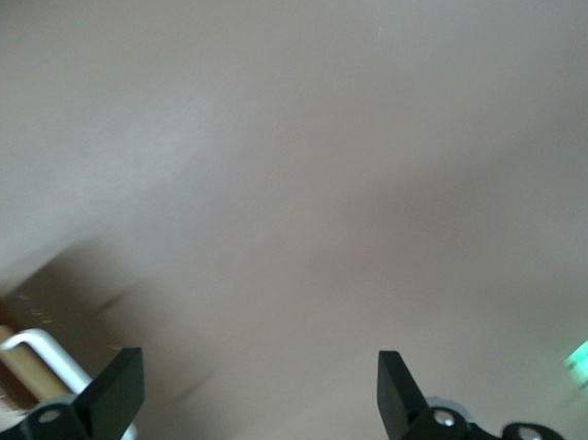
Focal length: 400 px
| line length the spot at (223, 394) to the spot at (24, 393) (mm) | 253 |
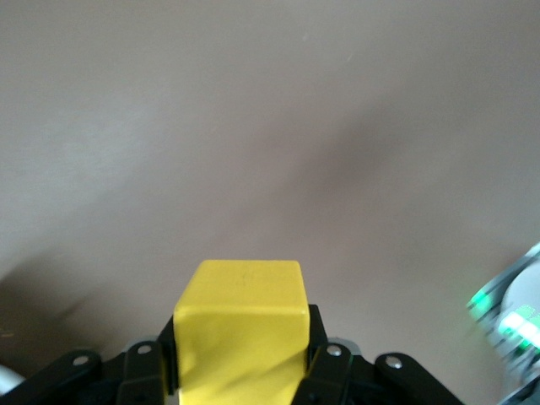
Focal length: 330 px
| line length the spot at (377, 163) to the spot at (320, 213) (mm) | 114 |
